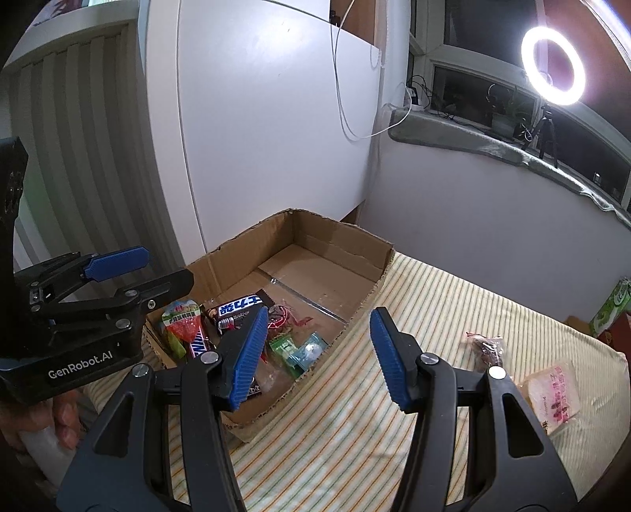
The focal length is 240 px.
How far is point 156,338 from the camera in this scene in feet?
0.605

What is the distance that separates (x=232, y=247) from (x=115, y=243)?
0.706 ft

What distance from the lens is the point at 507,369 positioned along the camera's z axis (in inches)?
7.63

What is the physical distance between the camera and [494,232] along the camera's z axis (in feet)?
1.972

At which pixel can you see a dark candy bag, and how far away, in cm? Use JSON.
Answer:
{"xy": [489, 348], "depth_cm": 20.2}

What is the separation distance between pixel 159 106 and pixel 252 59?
5.73 inches

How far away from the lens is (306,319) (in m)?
0.243

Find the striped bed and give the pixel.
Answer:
(394,452)

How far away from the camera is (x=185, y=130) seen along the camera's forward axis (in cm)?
21.4

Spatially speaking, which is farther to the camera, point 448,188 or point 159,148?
point 448,188

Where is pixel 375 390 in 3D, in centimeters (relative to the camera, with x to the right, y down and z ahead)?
(5.5, 13.2, 19.6)

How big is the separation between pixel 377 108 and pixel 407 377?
744 millimetres

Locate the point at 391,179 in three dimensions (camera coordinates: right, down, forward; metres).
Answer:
(0.237, -0.221, 0.725)

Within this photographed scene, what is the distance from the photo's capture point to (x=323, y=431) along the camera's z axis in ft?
0.534

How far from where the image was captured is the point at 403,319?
0.866 feet

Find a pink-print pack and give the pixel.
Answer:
[552,394]

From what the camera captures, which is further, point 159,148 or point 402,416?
point 159,148

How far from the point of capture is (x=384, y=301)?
11.32 inches

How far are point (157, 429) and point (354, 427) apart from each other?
0.573 ft

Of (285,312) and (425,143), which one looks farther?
(425,143)
